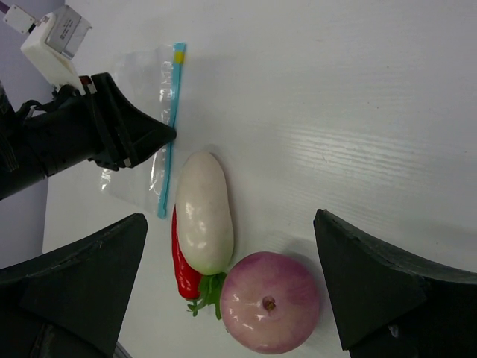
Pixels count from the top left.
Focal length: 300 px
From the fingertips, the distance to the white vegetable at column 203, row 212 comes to 13.7 centimeters.
